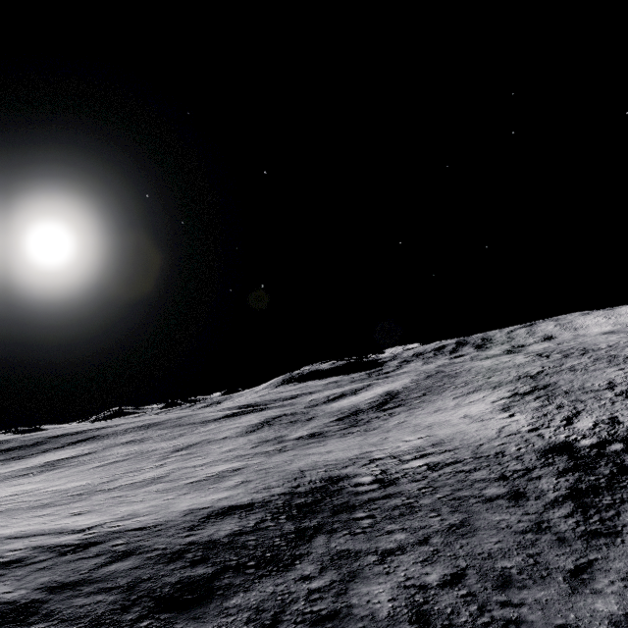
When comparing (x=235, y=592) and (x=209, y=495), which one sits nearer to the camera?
(x=235, y=592)

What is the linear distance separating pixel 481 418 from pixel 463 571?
830 inches

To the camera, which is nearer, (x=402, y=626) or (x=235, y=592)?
(x=402, y=626)

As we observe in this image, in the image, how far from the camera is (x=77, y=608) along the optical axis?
8.63 metres

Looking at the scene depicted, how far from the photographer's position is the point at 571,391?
100.0ft

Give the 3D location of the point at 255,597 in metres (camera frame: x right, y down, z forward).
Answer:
(-1.64, 7.97, 8.84)

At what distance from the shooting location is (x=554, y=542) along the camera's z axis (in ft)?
32.7

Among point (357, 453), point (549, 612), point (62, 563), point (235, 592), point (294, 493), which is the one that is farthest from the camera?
point (357, 453)

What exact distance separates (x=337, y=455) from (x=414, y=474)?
7251mm

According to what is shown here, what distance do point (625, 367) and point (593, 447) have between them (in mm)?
25664

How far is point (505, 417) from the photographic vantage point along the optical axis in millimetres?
26000

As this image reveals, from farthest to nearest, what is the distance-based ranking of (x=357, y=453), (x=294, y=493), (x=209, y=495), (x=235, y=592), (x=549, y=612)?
(x=357, y=453) > (x=209, y=495) > (x=294, y=493) > (x=235, y=592) > (x=549, y=612)

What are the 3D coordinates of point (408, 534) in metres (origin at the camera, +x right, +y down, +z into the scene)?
(3.43, 7.99, 11.39)

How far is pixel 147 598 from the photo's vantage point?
355 inches

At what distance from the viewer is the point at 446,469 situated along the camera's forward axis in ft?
56.3

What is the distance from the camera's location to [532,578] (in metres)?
8.54

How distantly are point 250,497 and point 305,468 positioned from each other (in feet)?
16.6

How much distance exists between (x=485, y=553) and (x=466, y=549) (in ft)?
1.77

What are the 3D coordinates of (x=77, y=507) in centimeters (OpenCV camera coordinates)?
(-1335, 1092, 1769)

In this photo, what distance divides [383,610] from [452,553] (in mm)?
3282

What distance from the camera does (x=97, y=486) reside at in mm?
23141

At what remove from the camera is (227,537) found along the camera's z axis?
12.3 m

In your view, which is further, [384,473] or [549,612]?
[384,473]
